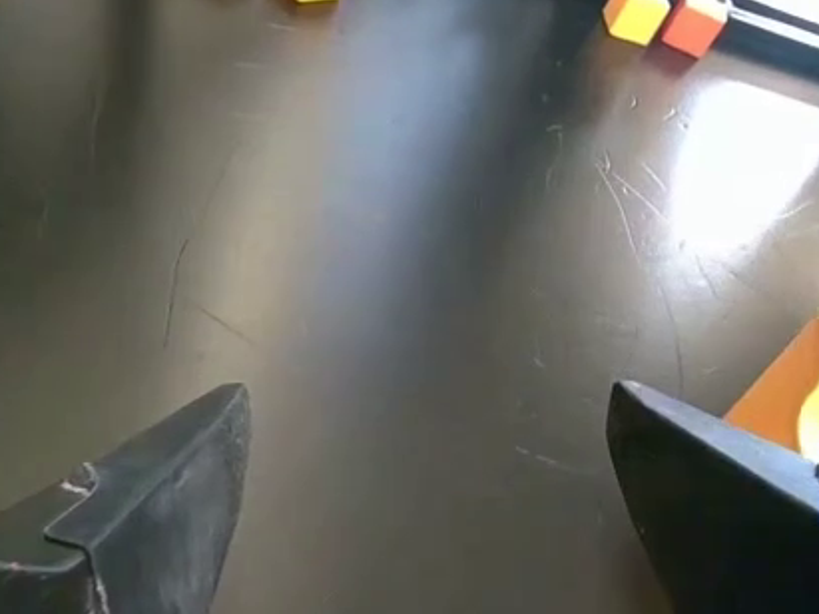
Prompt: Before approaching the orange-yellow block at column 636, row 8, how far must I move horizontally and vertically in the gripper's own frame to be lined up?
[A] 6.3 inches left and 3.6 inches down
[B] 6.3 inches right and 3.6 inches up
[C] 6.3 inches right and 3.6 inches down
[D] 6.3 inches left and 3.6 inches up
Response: B

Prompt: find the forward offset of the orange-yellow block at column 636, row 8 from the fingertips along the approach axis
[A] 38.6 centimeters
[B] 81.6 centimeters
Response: A

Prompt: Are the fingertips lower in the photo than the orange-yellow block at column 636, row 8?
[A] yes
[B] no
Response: A

